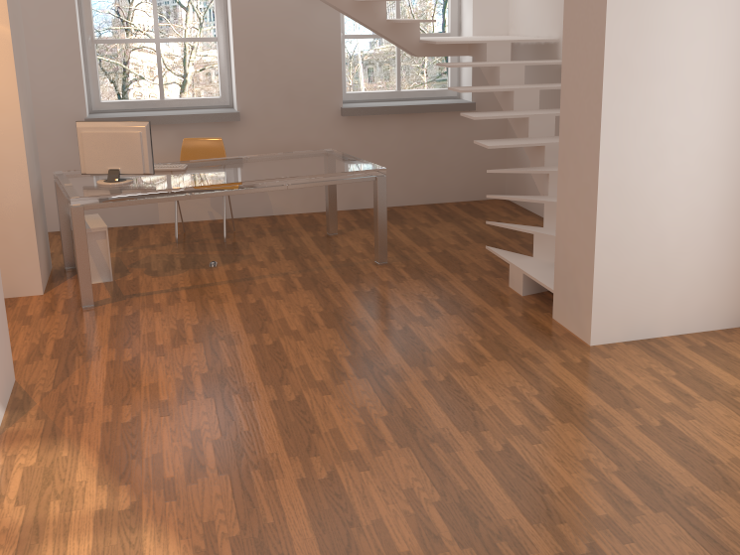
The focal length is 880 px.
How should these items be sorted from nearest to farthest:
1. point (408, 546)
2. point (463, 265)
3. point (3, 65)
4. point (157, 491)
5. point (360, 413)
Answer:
point (408, 546), point (157, 491), point (360, 413), point (3, 65), point (463, 265)

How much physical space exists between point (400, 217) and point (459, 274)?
6.18 feet

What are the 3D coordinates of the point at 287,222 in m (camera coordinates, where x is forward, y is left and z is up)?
(8.15, 0.76, 0.51)

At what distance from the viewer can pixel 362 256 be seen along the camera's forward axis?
23.0 feet

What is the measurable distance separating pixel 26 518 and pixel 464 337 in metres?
2.64

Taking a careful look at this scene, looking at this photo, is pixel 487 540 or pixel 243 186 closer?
pixel 487 540

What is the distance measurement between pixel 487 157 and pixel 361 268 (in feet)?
8.95

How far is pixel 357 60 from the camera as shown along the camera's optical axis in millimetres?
10326

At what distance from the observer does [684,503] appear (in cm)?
347

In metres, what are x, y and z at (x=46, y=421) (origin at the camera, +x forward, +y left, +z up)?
(4.33, 1.56, -0.69)

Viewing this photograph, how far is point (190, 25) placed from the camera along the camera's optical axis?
9.77m

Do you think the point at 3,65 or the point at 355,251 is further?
the point at 355,251

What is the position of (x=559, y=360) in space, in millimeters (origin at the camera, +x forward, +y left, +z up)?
(4878, -1056, -464)

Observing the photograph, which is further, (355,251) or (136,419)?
(355,251)

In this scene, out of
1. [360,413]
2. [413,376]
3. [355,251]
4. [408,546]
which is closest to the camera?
[408,546]

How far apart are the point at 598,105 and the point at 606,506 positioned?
88.1 inches

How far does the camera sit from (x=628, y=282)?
5022 mm

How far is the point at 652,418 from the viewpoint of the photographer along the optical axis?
13.7 feet

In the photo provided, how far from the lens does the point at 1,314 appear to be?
4.57m

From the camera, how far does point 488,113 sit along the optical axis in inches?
266

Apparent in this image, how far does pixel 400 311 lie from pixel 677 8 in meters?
2.47

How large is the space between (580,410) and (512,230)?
11.8 feet

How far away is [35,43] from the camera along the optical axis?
7.52m
